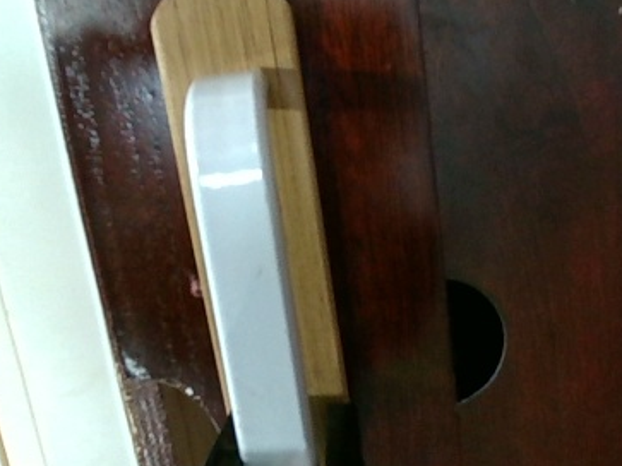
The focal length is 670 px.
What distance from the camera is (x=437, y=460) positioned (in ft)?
0.546

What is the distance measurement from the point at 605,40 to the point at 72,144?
0.140 meters

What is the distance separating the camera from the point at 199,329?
161mm

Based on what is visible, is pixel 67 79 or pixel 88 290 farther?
pixel 88 290

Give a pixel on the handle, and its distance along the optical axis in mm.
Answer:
[249, 254], 116 mm

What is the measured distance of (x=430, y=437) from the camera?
16.4 centimetres

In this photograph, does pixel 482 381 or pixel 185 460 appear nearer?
pixel 185 460

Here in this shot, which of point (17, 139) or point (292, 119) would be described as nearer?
point (292, 119)

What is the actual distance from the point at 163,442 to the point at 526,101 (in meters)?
0.144

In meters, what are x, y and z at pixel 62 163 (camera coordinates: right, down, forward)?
(-0.070, -0.020, 0.190)

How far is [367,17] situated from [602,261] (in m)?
0.106

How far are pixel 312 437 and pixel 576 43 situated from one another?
12.4cm

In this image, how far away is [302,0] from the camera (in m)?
0.138

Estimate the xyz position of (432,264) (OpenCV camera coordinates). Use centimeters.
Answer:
(2.8, 0.7, 15.2)

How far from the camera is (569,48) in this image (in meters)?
0.176

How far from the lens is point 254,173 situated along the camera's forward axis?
0.111m

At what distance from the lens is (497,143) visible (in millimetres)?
184

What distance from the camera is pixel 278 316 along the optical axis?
0.394ft
